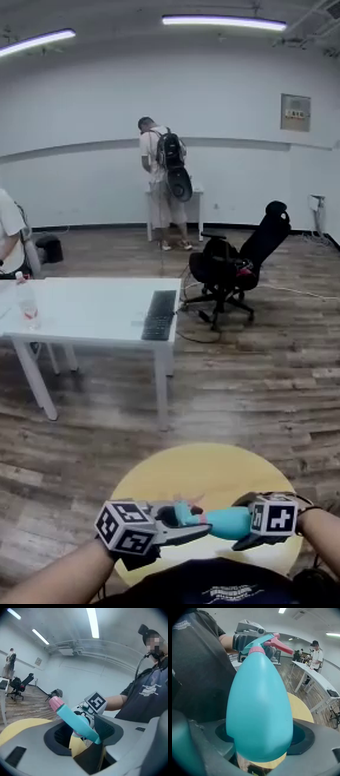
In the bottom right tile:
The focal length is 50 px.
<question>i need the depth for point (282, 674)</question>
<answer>8 feet</answer>
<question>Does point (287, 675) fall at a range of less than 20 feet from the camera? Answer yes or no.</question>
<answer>yes</answer>
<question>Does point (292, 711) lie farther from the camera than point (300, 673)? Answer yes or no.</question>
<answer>no</answer>
